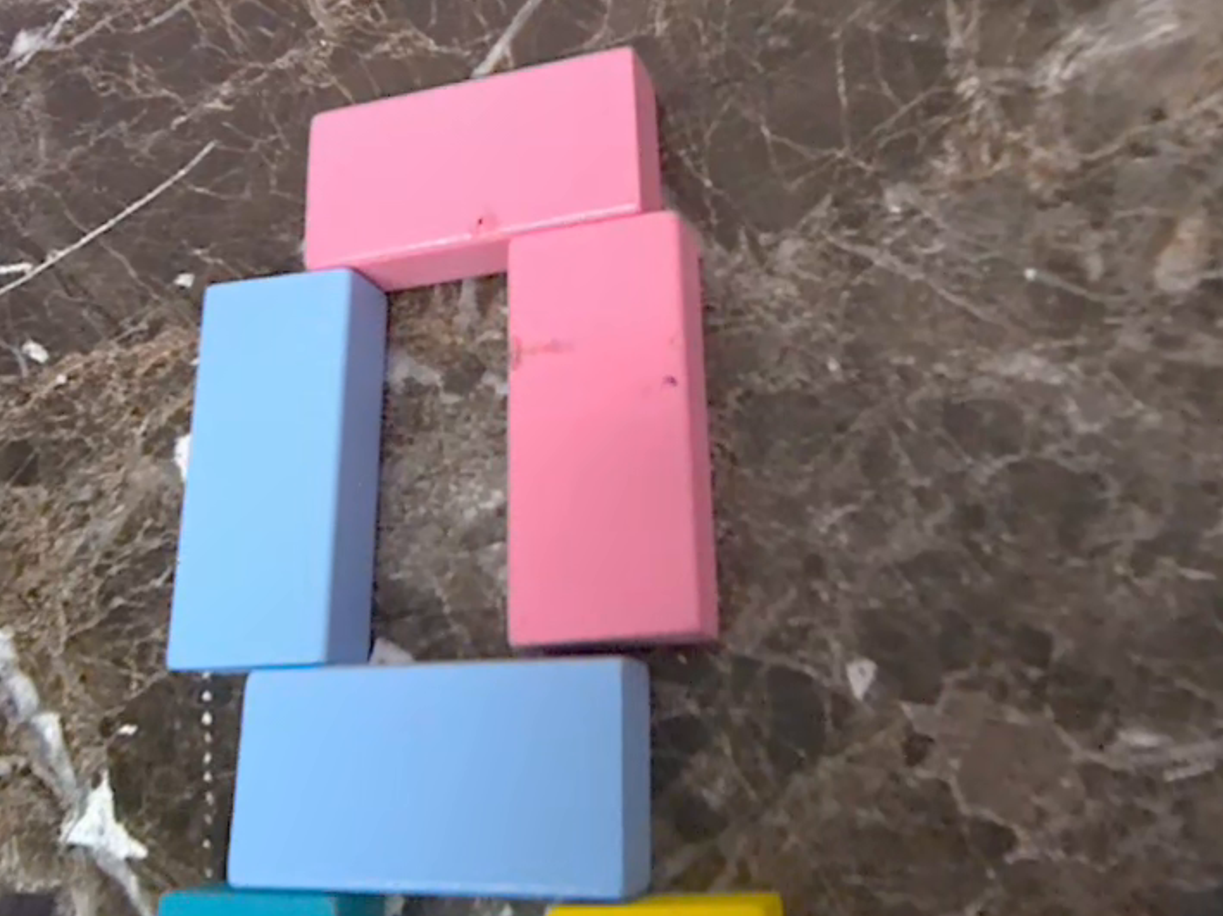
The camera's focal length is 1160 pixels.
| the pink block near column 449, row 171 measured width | 3.2 centimetres |
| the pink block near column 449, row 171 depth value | 19.7 centimetres |
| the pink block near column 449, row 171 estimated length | 6.3 centimetres |
